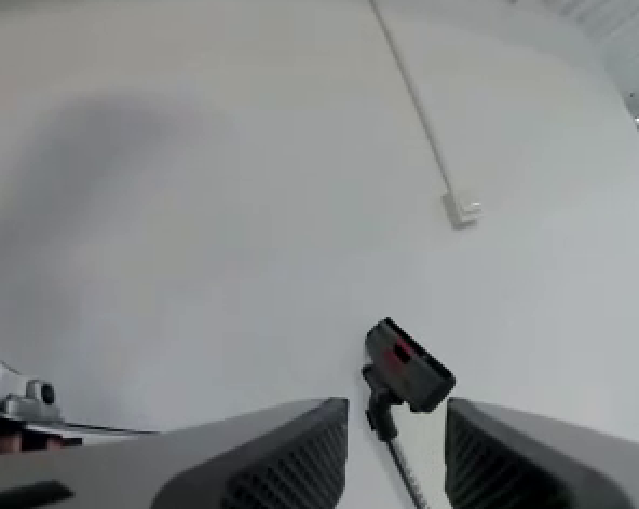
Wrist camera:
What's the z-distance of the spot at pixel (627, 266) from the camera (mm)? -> About 999 millimetres.
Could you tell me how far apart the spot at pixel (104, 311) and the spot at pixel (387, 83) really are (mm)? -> About 839 millimetres.
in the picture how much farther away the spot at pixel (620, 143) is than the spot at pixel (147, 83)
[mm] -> About 650 millimetres.
